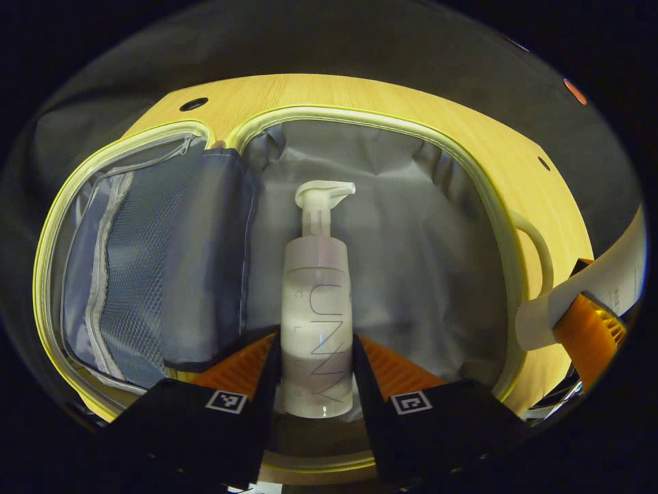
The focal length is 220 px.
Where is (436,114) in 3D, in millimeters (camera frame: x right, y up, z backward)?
(209, 286, -311)

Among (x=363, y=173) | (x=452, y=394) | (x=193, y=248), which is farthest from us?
(x=363, y=173)

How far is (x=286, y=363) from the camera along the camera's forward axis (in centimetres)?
11.0

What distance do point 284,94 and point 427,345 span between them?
0.438 m

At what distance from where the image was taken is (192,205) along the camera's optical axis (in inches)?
4.34

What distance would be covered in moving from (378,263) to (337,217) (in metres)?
0.057

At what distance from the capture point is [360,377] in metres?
0.096

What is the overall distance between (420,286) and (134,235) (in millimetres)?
253

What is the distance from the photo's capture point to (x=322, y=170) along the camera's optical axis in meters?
0.202

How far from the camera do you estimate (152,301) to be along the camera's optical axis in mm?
118

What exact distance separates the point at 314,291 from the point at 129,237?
6.66 inches

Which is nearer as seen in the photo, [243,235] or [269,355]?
[269,355]

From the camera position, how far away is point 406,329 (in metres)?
0.158

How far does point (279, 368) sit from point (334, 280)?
0.229 ft

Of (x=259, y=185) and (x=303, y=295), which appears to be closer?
(x=303, y=295)

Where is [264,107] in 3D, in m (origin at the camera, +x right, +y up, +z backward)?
(-0.094, 0.245, -0.263)

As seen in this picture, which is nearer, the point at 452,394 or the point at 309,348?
the point at 452,394

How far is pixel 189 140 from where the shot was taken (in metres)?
0.161

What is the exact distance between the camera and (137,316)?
11.1 centimetres

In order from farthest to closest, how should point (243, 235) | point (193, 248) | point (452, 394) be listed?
1. point (243, 235)
2. point (193, 248)
3. point (452, 394)

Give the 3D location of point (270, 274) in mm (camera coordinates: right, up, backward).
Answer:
(-43, -23, -156)

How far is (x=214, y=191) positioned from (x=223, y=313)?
0.083 m

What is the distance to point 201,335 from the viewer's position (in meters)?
0.089
